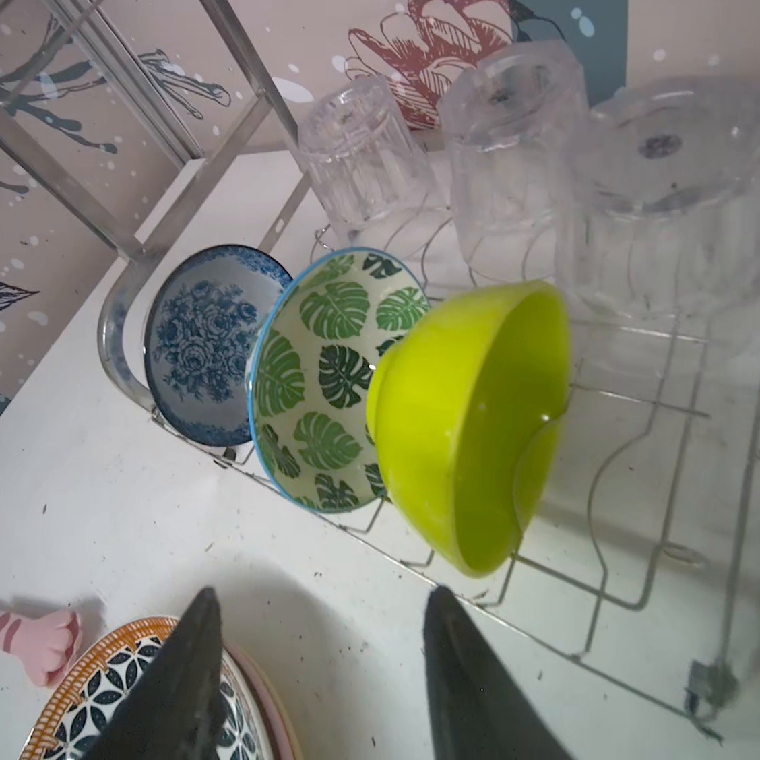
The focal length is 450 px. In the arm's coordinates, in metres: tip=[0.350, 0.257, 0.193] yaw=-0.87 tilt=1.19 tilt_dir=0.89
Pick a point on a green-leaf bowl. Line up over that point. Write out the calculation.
Green-leaf bowl: pixel (350, 306)
Going straight down, the gripper lands at: (481, 681)
Gap right in the image ≈ -0.018 m
Gap up in the image ≈ 0.157 m
Image right, in the arm's axes = (cos(yaw), sin(yaw)) = (cos(-0.87), sin(-0.87)) = (0.645, -0.764)
Image up, in the arm's axes = (-sin(yaw), cos(yaw)) = (0.764, 0.645)
Move = gap right * image right + gap up * image up = -0.018 * (0.645, -0.764) + 0.157 * (0.764, 0.645) = (0.108, 0.115) m
New position = tip + move = (0.350, 0.257) + (0.108, 0.115) = (0.458, 0.372) m
Length of the move = sqrt(0.108^2 + 0.115^2) = 0.158 m
Lined up before moving (within 0.02 m)? 0.158 >= 0.02, so no
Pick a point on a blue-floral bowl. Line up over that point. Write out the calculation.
Blue-floral bowl: pixel (220, 292)
Going straight down, the gripper lands at: (481, 681)
Gap right in the image ≈ -0.100 m
Gap up in the image ≈ 0.190 m
Image right, in the arm's axes = (cos(yaw), sin(yaw)) = (cos(-0.87), sin(-0.87)) = (0.645, -0.764)
Image up, in the arm's axes = (-sin(yaw), cos(yaw)) = (0.764, 0.645)
Move = gap right * image right + gap up * image up = -0.100 * (0.645, -0.764) + 0.190 * (0.764, 0.645) = (0.081, 0.199) m
New position = tip + move = (0.350, 0.257) + (0.081, 0.199) = (0.431, 0.456) m
Length of the move = sqrt(0.081^2 + 0.199^2) = 0.215 m
Lined up before moving (within 0.02 m)? 0.215 >= 0.02, so no
